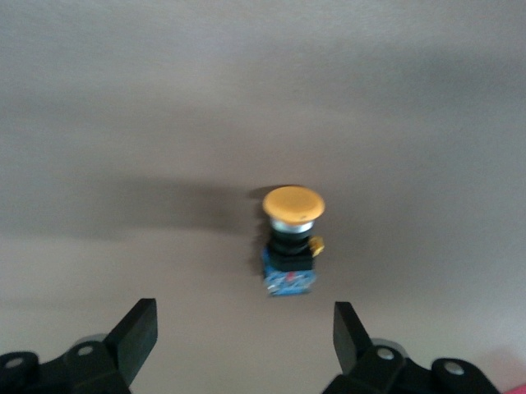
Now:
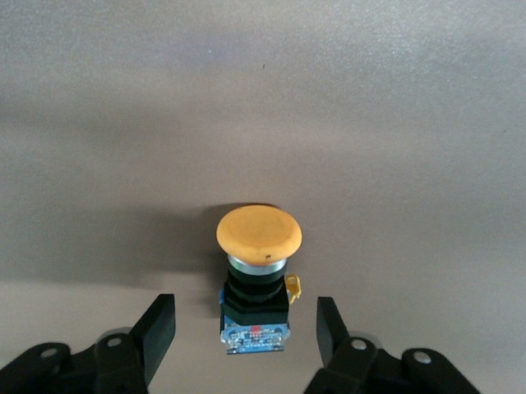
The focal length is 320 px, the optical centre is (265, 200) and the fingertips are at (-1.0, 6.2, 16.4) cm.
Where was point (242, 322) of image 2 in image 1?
[282, 269]
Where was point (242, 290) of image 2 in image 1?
[281, 245]
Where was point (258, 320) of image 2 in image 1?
[293, 267]
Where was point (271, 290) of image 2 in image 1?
[302, 245]
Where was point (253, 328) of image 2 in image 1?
[289, 274]
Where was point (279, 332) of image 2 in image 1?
[308, 277]
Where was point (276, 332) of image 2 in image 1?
[305, 277]
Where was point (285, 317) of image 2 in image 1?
[312, 265]
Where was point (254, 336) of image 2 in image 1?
[289, 281]
